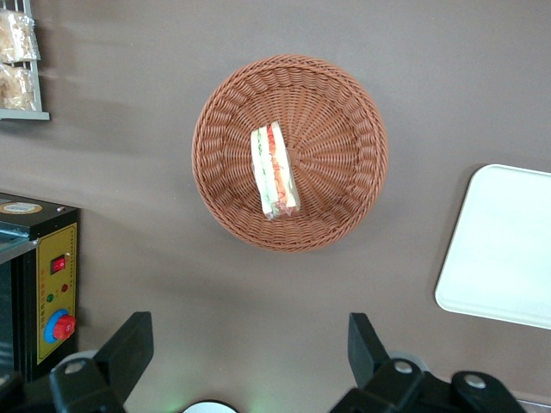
estimated width of the basket at [330, 120] (centimeters): 29.1
the basket at [330, 120] camera distance (centimeters): 52.2
